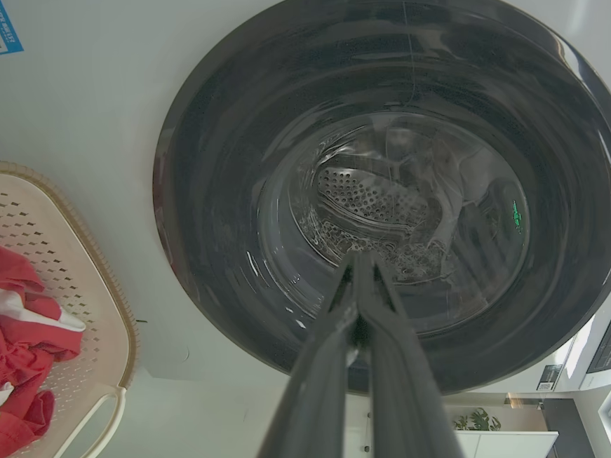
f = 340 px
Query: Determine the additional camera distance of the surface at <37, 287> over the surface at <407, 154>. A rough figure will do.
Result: Approximately 9 cm.
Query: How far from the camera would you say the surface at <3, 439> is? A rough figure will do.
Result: Approximately 36 cm.
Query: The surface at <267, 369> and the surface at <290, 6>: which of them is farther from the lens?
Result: The surface at <267, 369>.
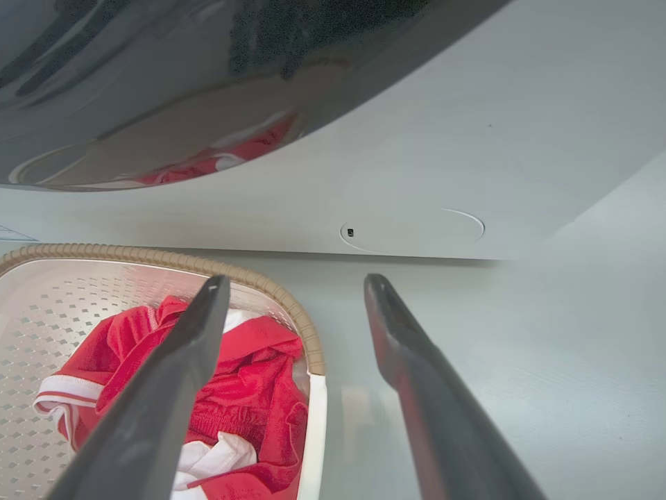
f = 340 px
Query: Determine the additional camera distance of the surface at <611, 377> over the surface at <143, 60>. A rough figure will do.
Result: Approximately 15 cm.
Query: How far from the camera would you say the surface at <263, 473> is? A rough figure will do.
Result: Approximately 21 cm.
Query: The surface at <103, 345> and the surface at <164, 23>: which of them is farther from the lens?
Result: The surface at <103, 345>.
